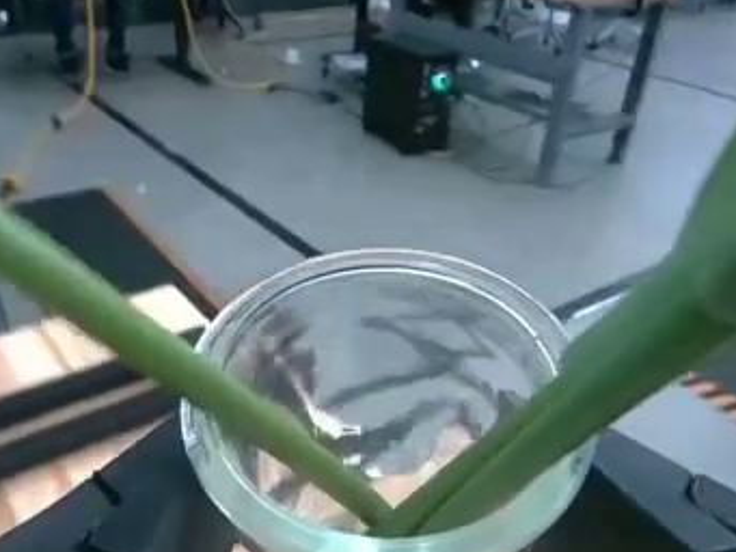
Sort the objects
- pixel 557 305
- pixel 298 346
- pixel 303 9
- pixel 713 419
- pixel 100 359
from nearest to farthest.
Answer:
1. pixel 298 346
2. pixel 100 359
3. pixel 713 419
4. pixel 557 305
5. pixel 303 9

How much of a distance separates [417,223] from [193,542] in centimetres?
273.4

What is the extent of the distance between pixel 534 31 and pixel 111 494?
3.57 metres

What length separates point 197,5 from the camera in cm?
459.5

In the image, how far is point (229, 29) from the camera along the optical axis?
4808 millimetres

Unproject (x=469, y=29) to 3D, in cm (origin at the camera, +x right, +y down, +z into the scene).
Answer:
(46.1, -113.7, 331.8)

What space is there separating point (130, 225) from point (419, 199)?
117.2 cm

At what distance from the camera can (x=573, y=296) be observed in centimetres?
240.2

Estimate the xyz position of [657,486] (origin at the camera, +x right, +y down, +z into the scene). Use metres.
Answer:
(0.030, 0.022, 0.074)

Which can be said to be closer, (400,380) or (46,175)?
(400,380)

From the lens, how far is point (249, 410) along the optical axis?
3.26 inches

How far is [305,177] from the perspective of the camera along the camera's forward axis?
3.08 m

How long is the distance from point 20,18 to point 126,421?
172.22 inches

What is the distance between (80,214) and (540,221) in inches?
70.86

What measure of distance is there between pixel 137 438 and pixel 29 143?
3.07 m

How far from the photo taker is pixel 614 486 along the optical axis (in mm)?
76

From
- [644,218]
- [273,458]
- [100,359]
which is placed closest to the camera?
[273,458]

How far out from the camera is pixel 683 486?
74 millimetres

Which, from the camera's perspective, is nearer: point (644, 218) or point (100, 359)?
point (100, 359)

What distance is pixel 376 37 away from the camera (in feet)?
11.09

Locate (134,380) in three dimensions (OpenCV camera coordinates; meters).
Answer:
(-0.195, 0.087, 0.571)

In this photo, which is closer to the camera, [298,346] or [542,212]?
[298,346]

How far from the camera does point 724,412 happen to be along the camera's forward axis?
1937mm
